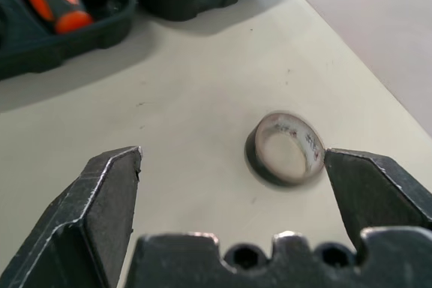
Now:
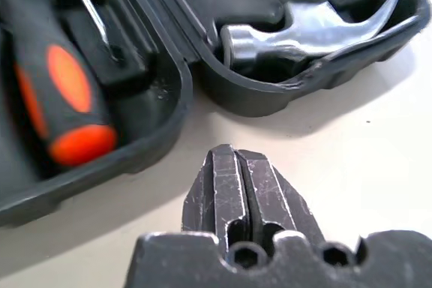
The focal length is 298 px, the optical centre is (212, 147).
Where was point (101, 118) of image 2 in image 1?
[83, 9]
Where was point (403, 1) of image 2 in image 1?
out of view
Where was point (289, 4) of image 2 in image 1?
out of view
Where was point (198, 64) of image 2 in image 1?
out of view
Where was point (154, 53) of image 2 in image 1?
out of view
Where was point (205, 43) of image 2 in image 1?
out of view
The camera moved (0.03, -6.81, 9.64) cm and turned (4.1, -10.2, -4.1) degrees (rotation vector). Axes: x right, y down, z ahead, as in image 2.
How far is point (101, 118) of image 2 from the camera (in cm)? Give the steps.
In image 1: (83, 9)
Lens distortion: small
Without the rotation = (83, 9) rotated by (-4.1, 10.2, 4.1) degrees = (153, 34)
Parallax in y = 34 - 118 = -84 px
Pixels from centre = 34 - 147 = -113 px
Depth = (focal length * move down - pixels from centre * move ahead) / parallax = (298 * (-6.81) - (-113) * 9.64) / (-84) = (-2029.38 - (-1089.32)) / (-84) = -940.06 / (-84) = 11.2 cm
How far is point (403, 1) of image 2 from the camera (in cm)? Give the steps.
In image 1: out of view, so can't triangulate
Estimated depth: about 16.0 cm
